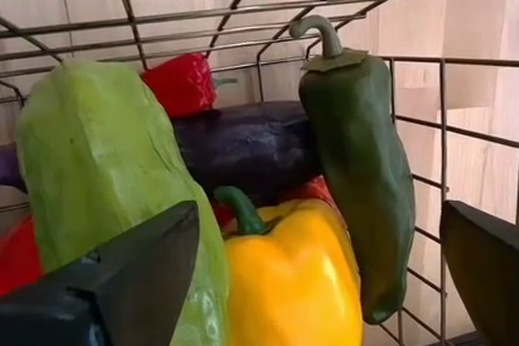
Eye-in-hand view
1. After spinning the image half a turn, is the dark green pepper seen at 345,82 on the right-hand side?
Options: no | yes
no
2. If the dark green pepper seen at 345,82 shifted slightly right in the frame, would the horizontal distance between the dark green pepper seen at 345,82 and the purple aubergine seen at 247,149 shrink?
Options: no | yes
no
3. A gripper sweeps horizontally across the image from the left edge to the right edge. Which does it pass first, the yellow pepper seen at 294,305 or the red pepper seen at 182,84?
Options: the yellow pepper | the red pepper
the red pepper
